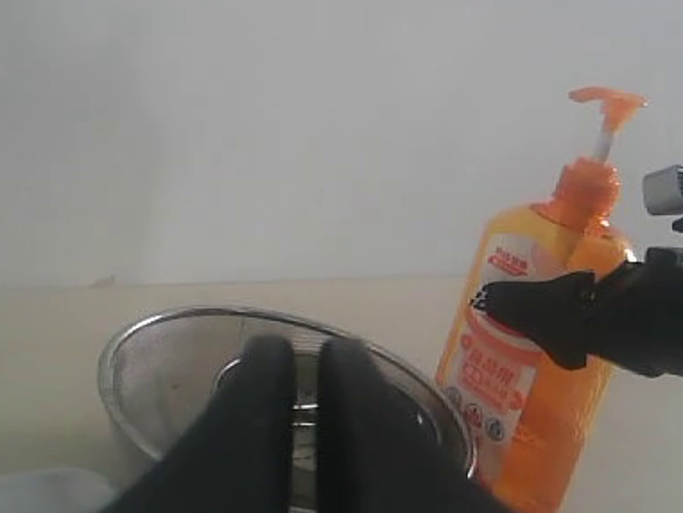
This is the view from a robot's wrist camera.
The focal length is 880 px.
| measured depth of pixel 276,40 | 0.743 m |
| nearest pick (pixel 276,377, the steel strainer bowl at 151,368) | pixel 276,377 |
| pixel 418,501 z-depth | 0.078 m |
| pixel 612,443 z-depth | 0.744 m |
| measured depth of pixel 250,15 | 0.716 m |
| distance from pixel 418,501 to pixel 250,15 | 0.680 m |
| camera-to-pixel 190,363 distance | 0.586 m |
